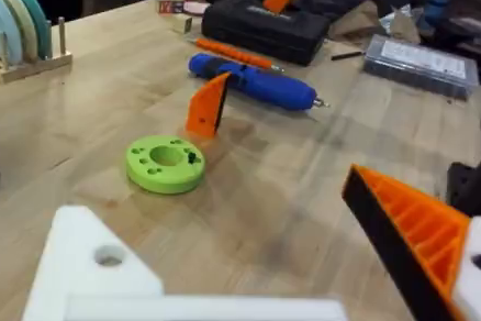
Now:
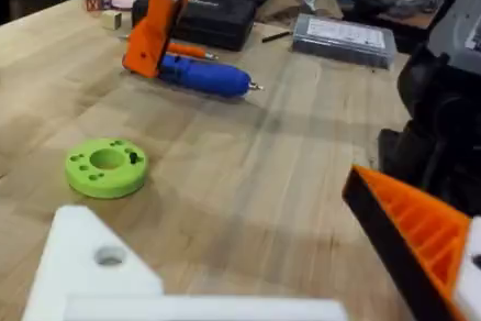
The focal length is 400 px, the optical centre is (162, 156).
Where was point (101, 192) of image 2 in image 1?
[157, 187]
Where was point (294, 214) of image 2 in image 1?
[349, 236]
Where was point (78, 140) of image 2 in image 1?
[140, 134]
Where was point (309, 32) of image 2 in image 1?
[382, 54]
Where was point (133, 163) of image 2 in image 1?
[191, 163]
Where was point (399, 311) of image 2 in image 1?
out of view
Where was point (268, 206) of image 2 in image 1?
[322, 223]
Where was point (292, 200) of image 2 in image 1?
[348, 221]
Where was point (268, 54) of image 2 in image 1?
[337, 72]
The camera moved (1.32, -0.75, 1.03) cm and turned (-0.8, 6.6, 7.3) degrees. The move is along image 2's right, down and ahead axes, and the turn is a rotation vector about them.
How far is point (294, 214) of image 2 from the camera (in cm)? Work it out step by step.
Match in image 1: (349, 236)
Lens distortion: small
With the camera's turn undone = (349, 236) rotated by (0.8, -6.6, -7.3) degrees = (303, 206)
Disparity in x = 303 - 294 = 9 px, too small to triangulate
Depth ≈ 41.8 cm
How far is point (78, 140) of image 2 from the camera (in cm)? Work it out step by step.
Match in image 1: (140, 134)
Lens distortion: small
With the camera's turn undone = (140, 134) rotated by (0.8, -6.6, -7.3) degrees = (90, 134)
Disparity in x = 90 - 78 = 12 px
Pixels from centre = 90 - 162 = -72 px
Depth = (focal length · move right - pixels from centre · move ahead) / disparity = (400 · 1.32 - (-72) · 1.03) / 12 = (528 - (-74.16)) / 12 = 602.16 / 12 = 50.2 cm
